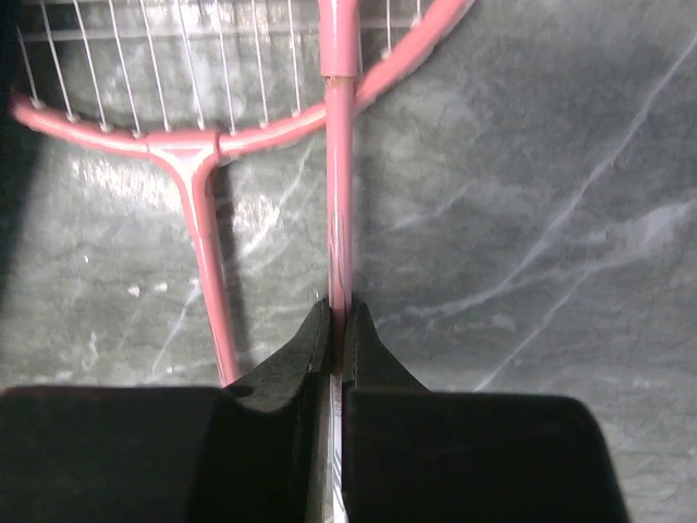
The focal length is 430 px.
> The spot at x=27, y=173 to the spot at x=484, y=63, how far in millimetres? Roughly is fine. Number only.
147
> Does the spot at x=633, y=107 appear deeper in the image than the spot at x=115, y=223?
no
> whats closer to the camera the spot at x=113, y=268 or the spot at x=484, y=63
spot at x=484, y=63
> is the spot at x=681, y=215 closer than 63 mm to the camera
no
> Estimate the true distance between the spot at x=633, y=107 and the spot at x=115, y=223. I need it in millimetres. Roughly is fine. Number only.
164
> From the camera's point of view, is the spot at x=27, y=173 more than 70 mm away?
yes
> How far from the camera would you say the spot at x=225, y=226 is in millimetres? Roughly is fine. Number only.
141
